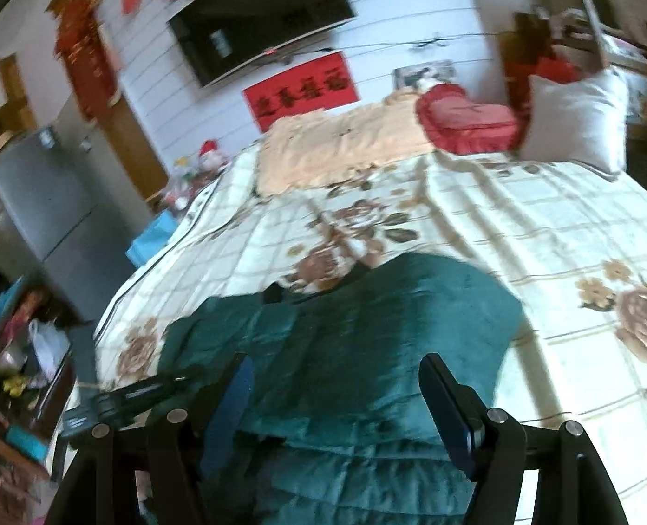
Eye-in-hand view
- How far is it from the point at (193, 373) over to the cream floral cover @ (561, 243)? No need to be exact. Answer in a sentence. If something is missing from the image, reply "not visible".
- The direct distance between the point at (193, 373) and the cream floral cover @ (561, 243) works out to 21 in.
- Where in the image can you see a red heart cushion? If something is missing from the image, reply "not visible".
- (464, 117)
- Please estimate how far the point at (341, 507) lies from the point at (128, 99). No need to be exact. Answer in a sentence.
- The segment joining the point at (341, 507) and the point at (128, 99) has a length of 74 in.
